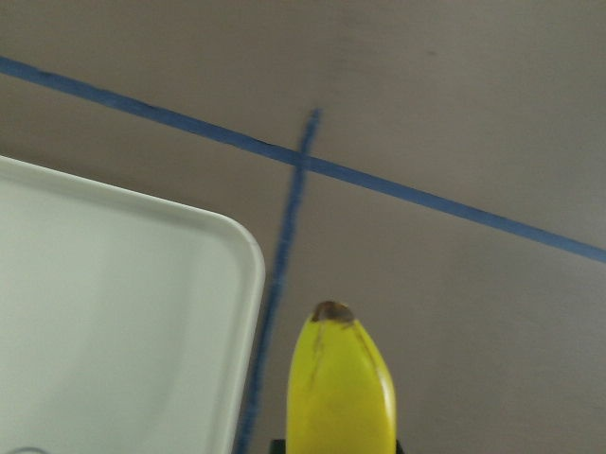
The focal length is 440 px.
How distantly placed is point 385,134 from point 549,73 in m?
0.14

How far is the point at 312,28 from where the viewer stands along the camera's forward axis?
300 millimetres

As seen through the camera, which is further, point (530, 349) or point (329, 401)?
point (530, 349)

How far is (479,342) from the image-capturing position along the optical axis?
0.30 metres

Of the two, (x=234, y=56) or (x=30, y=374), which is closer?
(x=30, y=374)

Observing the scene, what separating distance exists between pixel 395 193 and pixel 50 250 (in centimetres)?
21.8

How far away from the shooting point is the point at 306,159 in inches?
11.44

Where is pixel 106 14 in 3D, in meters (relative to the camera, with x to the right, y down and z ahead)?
(-0.125, -0.136, 0.278)

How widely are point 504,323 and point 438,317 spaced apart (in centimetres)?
4.8

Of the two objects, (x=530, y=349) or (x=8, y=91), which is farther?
(x=530, y=349)

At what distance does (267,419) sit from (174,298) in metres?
0.09

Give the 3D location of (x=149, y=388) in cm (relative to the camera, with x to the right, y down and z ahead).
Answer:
(-9.1, 9.4, 26.0)

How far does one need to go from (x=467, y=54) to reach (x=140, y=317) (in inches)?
11.21

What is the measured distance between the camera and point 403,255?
29.6 centimetres

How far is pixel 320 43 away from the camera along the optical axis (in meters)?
0.30

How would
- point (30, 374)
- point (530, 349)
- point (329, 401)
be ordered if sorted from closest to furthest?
point (329, 401), point (30, 374), point (530, 349)

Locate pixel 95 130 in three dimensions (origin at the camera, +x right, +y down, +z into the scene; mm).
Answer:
(-128, -61, 271)

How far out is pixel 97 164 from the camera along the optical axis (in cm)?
26.9

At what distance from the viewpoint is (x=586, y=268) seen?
12.46 inches

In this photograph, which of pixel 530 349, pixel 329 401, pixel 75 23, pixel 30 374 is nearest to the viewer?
pixel 329 401

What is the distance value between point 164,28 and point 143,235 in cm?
13.5

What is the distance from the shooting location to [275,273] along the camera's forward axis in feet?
0.91

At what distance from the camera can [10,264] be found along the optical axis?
10.02 inches
